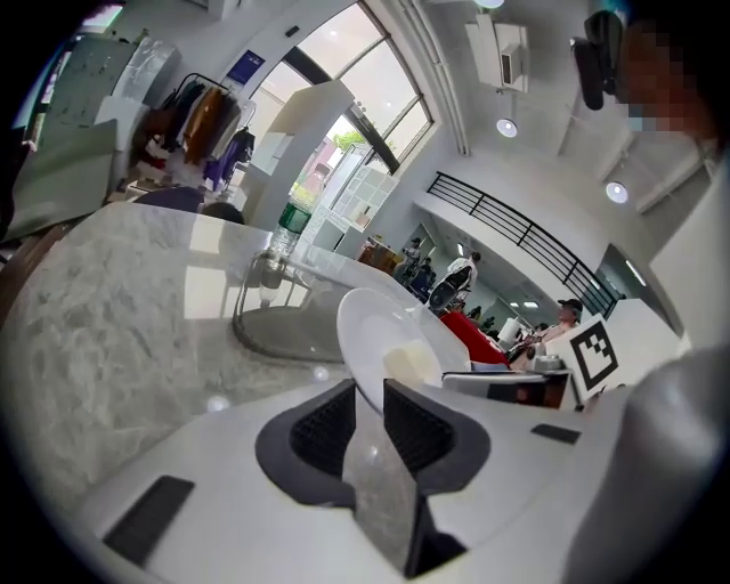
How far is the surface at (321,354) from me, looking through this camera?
approximately 22 cm
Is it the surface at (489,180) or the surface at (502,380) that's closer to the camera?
the surface at (502,380)
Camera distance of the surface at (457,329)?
approximately 148 cm
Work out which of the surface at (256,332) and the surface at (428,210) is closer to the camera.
the surface at (256,332)
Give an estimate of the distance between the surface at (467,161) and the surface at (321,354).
approximately 644 cm
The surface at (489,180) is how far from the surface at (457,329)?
approximately 495 cm
